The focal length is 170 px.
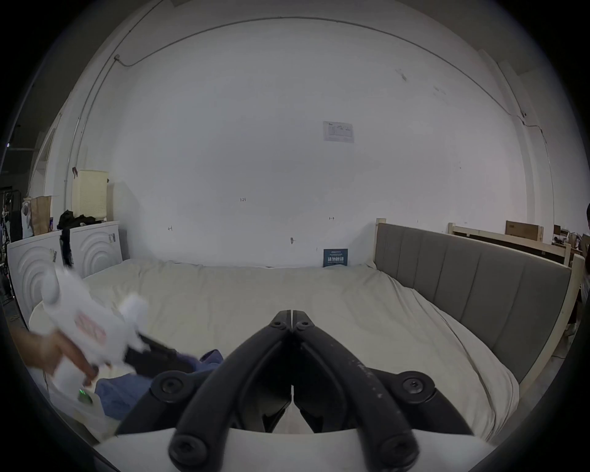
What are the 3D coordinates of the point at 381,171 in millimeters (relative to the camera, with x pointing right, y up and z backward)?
(643, 484, -1138)

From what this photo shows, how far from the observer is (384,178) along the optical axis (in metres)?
1.145

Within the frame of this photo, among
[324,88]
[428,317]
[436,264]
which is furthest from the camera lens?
[324,88]

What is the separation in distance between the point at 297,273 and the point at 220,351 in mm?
695

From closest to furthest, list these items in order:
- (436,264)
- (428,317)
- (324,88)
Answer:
(428,317), (436,264), (324,88)

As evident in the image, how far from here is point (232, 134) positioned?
108.4cm

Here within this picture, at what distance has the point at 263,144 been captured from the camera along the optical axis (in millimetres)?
1103

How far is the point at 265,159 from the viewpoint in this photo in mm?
1120

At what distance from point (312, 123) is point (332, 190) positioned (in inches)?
20.68

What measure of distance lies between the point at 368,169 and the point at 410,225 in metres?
0.552

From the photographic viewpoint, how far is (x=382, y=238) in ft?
3.308

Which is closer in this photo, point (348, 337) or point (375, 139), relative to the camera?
point (348, 337)

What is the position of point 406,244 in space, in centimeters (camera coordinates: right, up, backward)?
(54.4, -4.0, -74.1)

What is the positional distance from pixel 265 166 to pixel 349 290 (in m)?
0.935

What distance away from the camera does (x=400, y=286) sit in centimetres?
69.9

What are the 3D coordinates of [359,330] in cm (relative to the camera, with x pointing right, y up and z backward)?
(20.3, -29.6, -47.8)

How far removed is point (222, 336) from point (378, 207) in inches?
48.00

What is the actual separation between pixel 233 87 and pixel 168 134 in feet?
2.191

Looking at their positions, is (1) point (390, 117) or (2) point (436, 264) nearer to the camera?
(2) point (436, 264)

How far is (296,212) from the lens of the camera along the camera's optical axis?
1.173 m

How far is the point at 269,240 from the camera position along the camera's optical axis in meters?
1.194

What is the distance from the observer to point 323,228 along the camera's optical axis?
119.0cm
